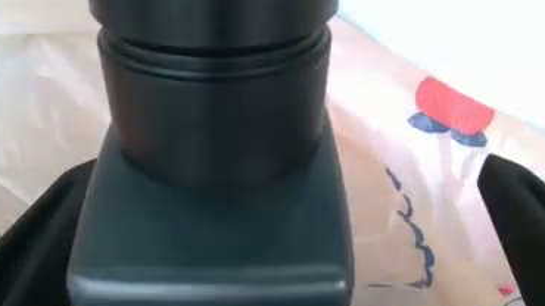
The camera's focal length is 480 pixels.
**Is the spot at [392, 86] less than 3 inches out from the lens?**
No.

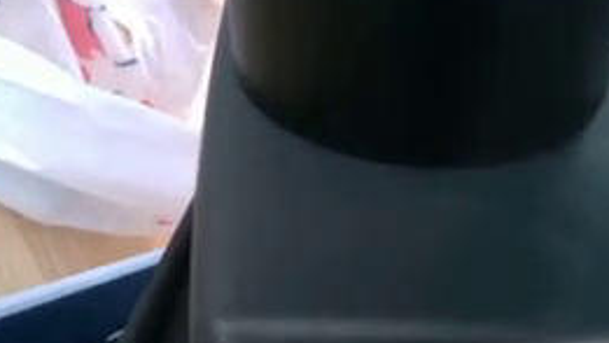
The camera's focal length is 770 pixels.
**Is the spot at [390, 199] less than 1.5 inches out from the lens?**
No.

